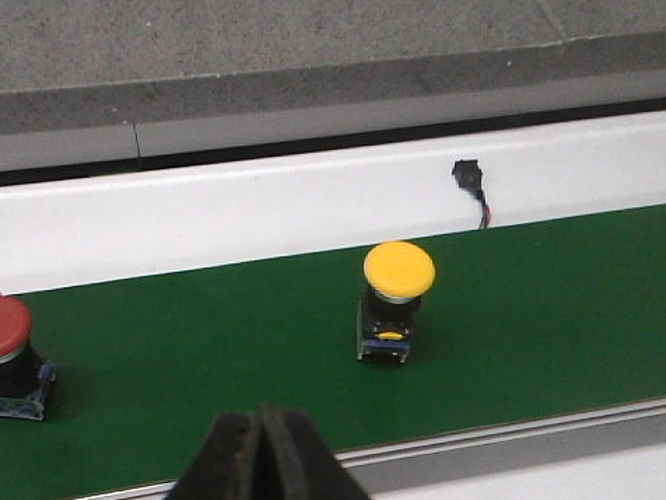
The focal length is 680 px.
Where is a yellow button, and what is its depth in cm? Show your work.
Pixel: (399, 268)
Edges: (364, 269), (434, 269)
Apparent size = 434 - 364 = 70 px
Real size ≈ 3.7 cm
Depth = focal length · real size / apparent size = 680 · 3.7 / 70 = 35.9 cm
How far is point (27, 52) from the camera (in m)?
0.566
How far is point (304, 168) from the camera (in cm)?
62.5
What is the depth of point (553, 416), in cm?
40.0
